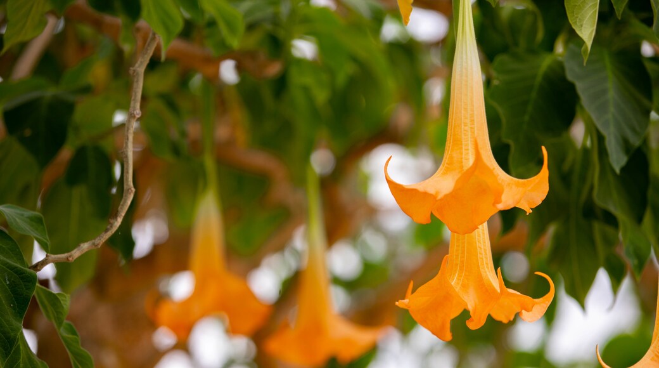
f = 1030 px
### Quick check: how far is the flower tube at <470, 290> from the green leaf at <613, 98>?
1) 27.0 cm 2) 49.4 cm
1)

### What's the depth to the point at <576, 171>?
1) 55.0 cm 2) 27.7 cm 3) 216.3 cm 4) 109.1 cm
4)

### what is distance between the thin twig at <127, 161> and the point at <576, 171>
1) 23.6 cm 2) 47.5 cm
2)

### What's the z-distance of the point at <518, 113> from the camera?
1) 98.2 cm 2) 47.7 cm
1)

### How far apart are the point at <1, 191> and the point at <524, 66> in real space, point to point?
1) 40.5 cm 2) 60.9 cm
2)

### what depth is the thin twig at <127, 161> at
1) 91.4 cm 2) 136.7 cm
1)

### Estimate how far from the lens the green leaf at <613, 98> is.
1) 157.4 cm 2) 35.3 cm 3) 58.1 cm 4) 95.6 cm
4)

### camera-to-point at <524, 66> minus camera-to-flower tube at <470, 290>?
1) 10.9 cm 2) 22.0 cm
2)

